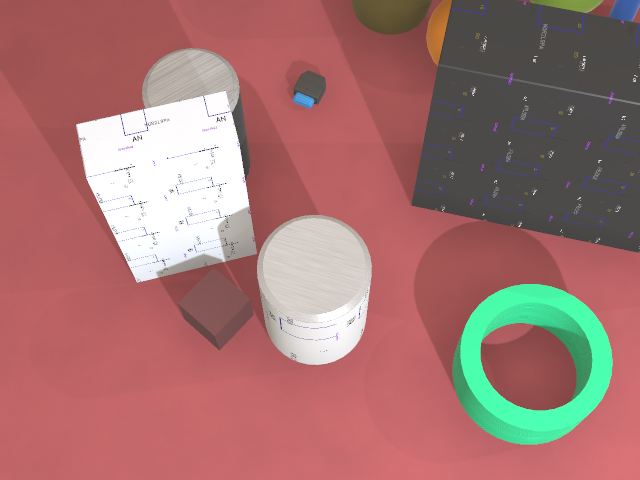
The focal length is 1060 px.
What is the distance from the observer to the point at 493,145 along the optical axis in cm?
69.7

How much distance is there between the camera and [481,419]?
0.734 metres

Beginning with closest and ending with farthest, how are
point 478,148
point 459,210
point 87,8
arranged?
point 478,148 < point 459,210 < point 87,8

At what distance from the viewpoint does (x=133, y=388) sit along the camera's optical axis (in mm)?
762

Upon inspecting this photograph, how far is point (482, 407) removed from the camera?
0.711 m

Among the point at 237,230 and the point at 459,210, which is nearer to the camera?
the point at 237,230

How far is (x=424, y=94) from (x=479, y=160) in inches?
5.76

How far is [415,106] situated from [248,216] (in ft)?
0.633

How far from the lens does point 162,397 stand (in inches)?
29.88

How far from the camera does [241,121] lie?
0.745 metres

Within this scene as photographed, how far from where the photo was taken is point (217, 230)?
29.13 inches

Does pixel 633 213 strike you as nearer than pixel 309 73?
Yes

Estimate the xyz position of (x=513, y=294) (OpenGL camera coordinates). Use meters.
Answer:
(0.134, -0.038, -0.736)

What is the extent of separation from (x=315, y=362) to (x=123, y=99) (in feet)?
0.884

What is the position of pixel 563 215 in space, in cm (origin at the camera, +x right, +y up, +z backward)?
(17.7, 1.8, -76.9)

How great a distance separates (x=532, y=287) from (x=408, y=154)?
0.516 feet

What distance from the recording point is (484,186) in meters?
0.755
